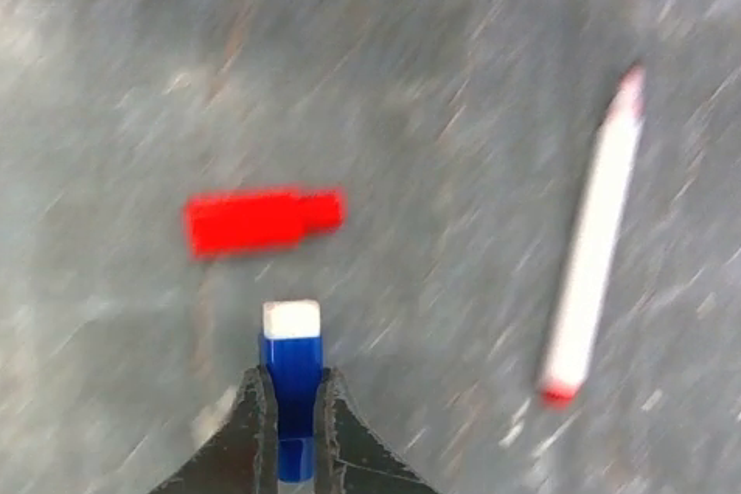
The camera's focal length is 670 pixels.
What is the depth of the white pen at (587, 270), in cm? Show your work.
True size: about 8.6 cm
Opposite edges: (557, 406), (633, 68)
Size in pixels = sqrt((633 - 557)^2 + (406 - 68)^2) = 346 px
Depth = focal length * true size / size in pixels = 670 * 8.6 / 346 = 16.7 cm
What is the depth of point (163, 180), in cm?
14.6
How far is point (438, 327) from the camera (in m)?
0.165
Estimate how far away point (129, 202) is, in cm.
14.5
